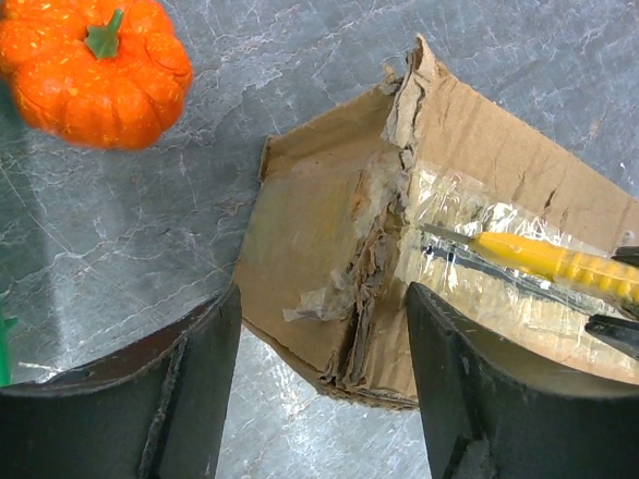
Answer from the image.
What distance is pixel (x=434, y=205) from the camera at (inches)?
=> 5.8 in
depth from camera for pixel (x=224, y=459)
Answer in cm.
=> 25.3 cm
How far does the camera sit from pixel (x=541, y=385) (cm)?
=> 6.3 cm
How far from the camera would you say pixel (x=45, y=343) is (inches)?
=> 8.5 in
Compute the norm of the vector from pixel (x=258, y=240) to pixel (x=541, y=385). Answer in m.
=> 0.178 m
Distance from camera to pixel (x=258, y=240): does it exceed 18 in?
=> no
